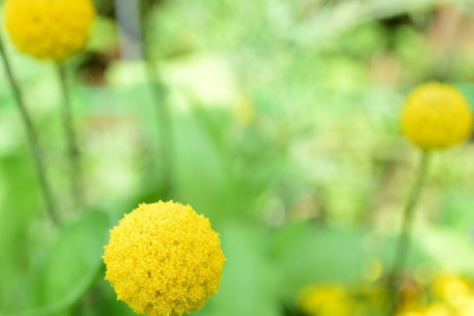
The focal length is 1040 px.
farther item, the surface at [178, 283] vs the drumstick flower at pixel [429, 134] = drumstick flower at pixel [429, 134]
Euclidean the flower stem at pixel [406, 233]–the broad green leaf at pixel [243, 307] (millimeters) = 70
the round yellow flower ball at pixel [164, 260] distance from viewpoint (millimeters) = 232
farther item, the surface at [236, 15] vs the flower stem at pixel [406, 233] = surface at [236, 15]
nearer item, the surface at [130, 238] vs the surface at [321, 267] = surface at [130, 238]
